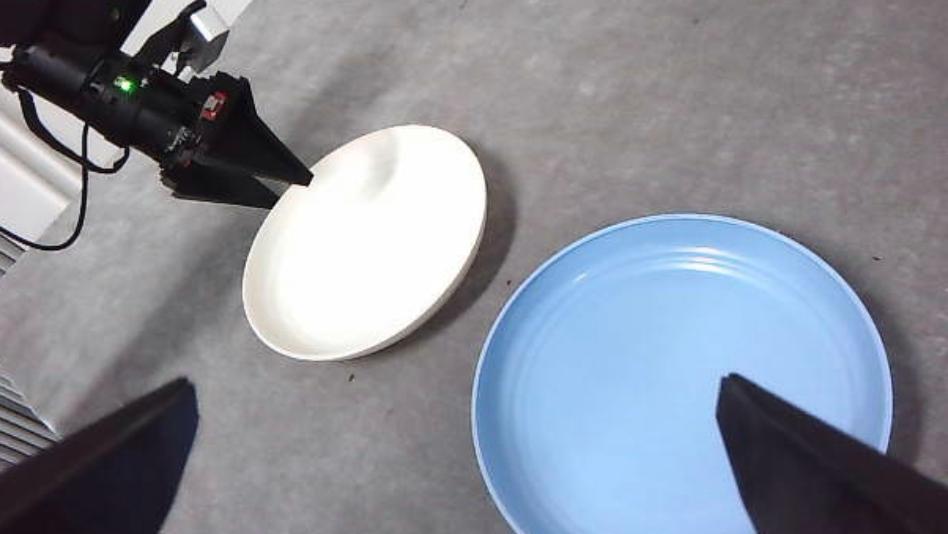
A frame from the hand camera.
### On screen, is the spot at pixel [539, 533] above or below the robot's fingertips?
below

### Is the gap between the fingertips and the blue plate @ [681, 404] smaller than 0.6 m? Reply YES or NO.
YES

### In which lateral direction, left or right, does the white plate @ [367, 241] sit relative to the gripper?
left

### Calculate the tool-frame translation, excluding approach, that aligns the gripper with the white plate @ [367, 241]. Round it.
3 in left; 5 in down

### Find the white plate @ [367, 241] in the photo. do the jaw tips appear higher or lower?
lower

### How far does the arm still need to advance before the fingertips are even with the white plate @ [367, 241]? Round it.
approximately 15 in

